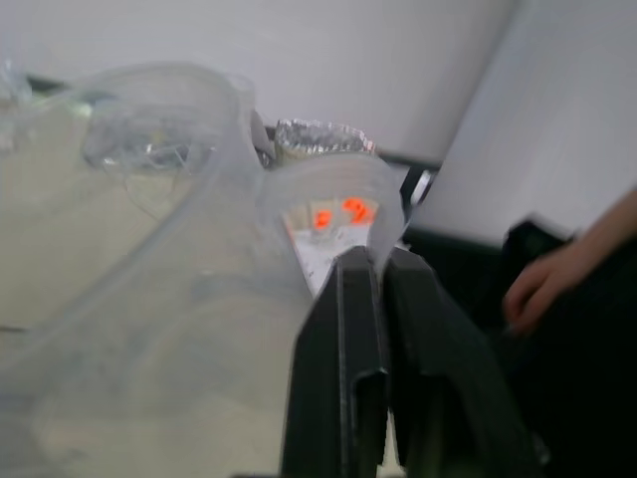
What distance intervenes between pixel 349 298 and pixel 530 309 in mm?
493

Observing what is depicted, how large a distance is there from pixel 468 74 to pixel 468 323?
87.2 cm

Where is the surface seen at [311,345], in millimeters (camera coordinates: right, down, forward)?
(-1, 17, 64)

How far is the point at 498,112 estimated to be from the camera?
84.9cm

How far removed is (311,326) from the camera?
6.7cm

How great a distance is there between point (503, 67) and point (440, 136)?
0.592 ft

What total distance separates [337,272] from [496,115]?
35.81 inches

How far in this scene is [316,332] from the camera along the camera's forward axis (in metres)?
0.065

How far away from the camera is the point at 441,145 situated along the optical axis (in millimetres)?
883

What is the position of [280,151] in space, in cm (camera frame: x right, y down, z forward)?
(-4.4, -11.2, 50.8)

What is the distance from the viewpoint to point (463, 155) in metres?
0.903

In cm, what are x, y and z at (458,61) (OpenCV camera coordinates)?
(29.1, -36.0, 79.6)

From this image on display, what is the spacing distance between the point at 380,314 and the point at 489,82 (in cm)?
89.6

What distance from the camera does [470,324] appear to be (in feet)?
0.217

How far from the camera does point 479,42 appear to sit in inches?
30.90

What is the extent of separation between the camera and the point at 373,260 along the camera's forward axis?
0.085m

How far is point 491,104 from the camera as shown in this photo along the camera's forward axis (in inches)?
33.03

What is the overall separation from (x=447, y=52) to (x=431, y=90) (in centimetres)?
7.6
